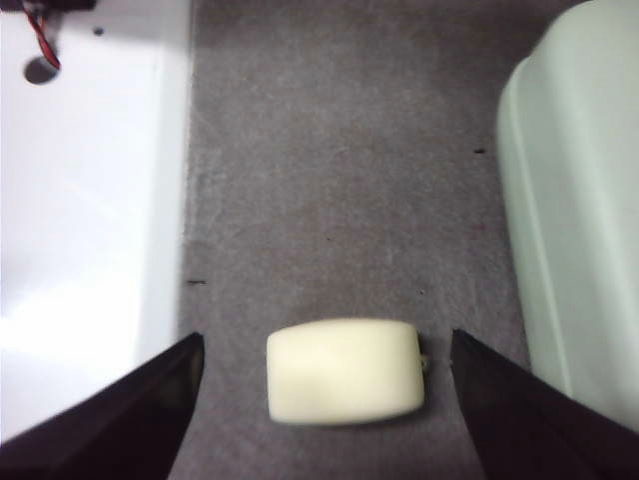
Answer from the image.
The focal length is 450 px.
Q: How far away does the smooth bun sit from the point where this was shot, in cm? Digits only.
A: 16.2
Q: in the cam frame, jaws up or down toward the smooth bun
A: down
